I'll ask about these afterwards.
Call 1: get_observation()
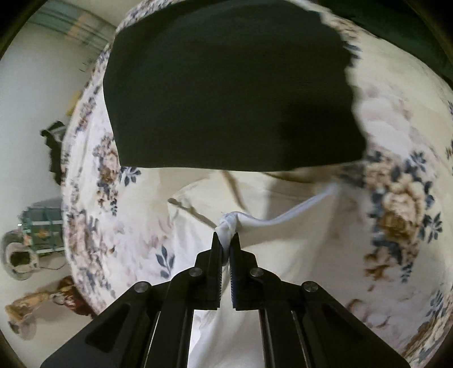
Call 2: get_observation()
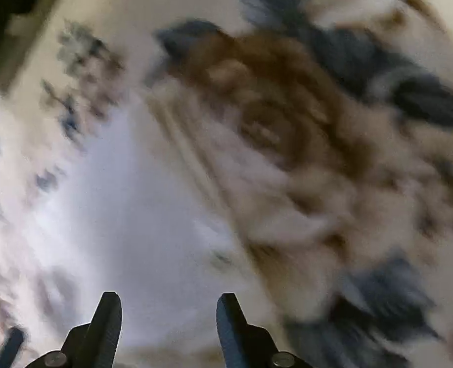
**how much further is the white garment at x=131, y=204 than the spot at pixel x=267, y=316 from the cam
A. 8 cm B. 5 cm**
B.

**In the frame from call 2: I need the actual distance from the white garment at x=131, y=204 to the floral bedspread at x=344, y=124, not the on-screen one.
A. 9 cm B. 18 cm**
B.

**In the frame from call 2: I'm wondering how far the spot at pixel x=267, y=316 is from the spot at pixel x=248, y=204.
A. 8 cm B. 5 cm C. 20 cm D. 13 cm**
A.

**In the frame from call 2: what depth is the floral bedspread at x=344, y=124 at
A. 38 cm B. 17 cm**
B.

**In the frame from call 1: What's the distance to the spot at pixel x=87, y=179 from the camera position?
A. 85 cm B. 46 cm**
B.

